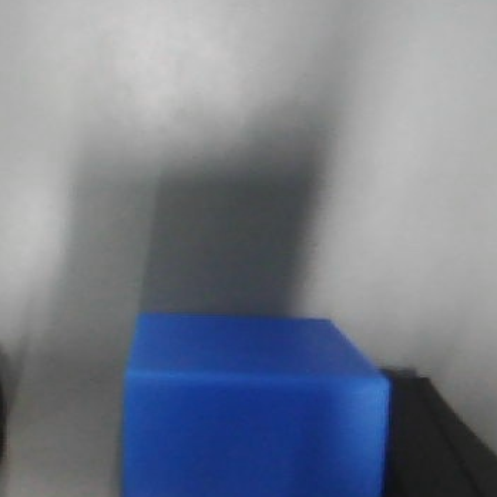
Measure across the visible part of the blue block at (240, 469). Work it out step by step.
Actual size ≈ 3.4 cm
Edge pixels: (123, 465), (381, 474)
Size in the image = √((381 − 123)² + (474 − 465)²) = 258 px
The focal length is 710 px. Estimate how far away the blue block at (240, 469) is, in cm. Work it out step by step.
Distance from the camera = focal length × actual size / size in the image = 710 × 3.4 / 258 = 9.4 cm
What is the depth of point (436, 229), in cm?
12.0
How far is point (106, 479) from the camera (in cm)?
12.6
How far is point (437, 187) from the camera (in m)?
0.119
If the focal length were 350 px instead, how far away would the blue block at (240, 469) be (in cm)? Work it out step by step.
Distance from the camera = focal length × actual size / size in the image = 350 × 3.4 / 258 = 4.6 cm
